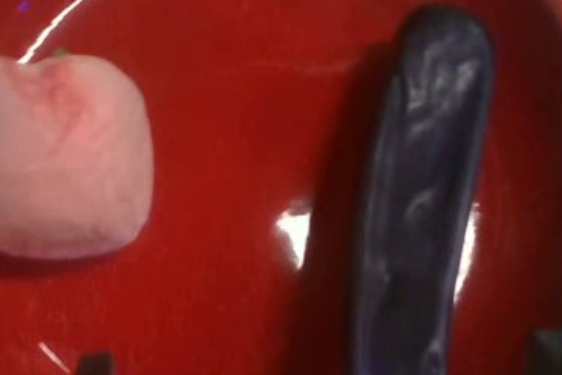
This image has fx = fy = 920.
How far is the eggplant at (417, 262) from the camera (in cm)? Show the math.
Real span ≈ 3.2 cm
Opposite edges: (352, 254), (458, 268)
Span in the image = √((458 − 352)² + (268 − 254)²) = 107 px
Distance = focal length × real span ÷ span in the image = 920 × 3.2 ÷ 107 = 27.5 cm
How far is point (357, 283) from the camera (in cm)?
28.5
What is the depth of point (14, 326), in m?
0.314
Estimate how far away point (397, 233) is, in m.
0.289
